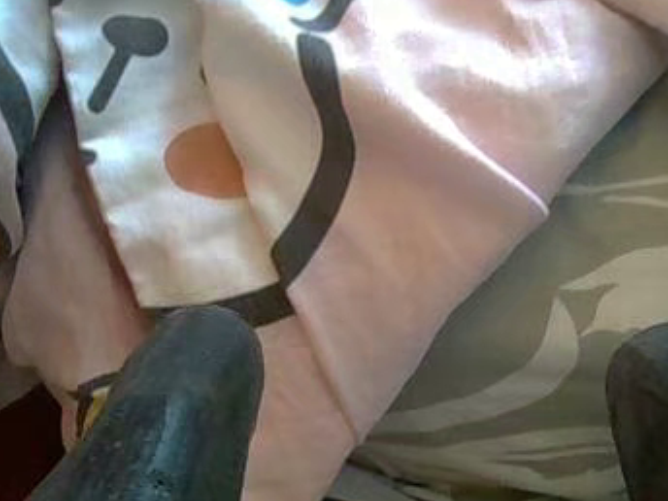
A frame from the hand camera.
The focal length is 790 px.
Operator: How do the spot at column 235, row 317 and the spot at column 321, row 437 compare, which is closer to the camera?
Robot: The spot at column 235, row 317
Operator: Distance, the spot at column 129, row 10 to the spot at column 57, row 18?
Robot: 22 mm
Operator: What is the depth value of the spot at column 509, row 270?
Robot: 255 mm
